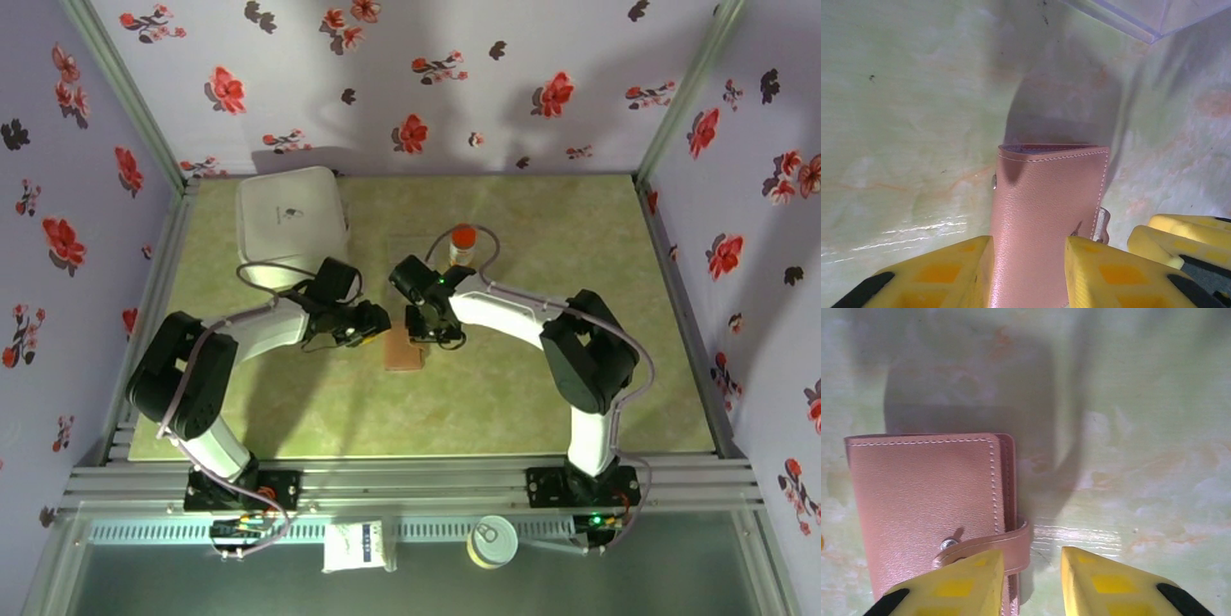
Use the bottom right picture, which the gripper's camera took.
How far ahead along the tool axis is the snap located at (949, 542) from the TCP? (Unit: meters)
About 0.019m along the axis.
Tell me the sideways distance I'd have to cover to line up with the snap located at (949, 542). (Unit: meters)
Approximately 0.038m left.
